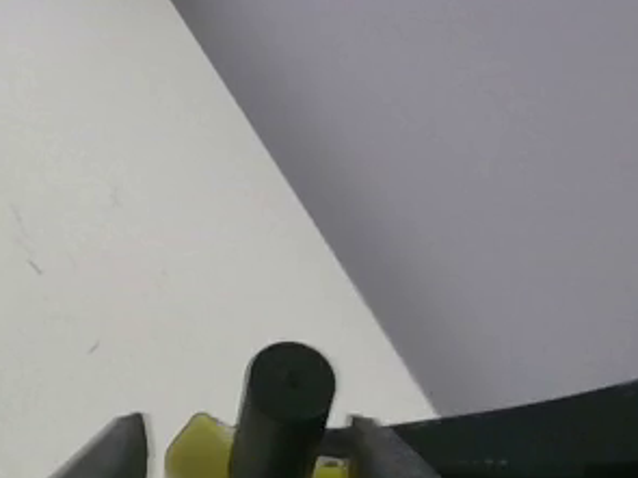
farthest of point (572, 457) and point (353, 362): point (353, 362)
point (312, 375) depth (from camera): 129 millimetres
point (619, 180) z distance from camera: 681 millimetres
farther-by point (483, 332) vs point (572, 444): 618 millimetres
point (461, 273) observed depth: 778 millimetres
